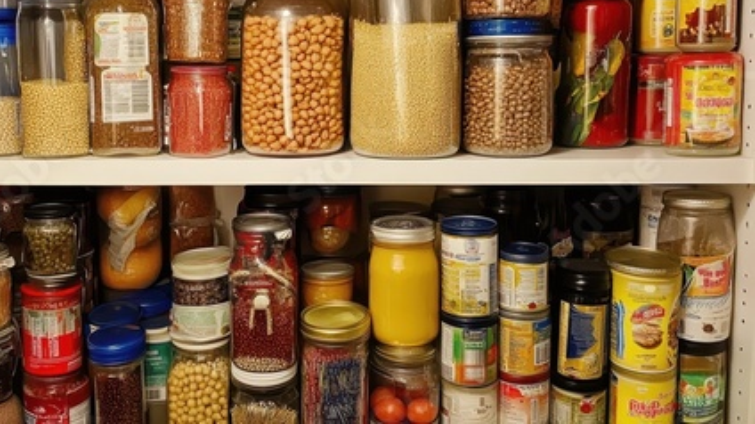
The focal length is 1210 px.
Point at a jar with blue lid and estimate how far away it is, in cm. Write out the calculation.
Location: (508, 88)
Edges: (508, 20), (508, 155)
Span in pixels = 155 - 20 = 135 px
Real span ~ 12.8 cm
Depth = focal length * real span / span in pixels = 1210 * 12.8 / 135 = 114.7 cm
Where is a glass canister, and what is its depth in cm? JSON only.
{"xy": [123, 59], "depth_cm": 115.5}
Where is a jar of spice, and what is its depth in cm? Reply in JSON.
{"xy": [52, 63], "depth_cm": 116.9}
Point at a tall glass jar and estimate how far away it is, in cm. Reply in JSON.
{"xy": [292, 63], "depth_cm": 114.5}
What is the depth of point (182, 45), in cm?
116.7
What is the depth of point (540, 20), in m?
1.147
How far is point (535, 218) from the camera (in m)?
1.283
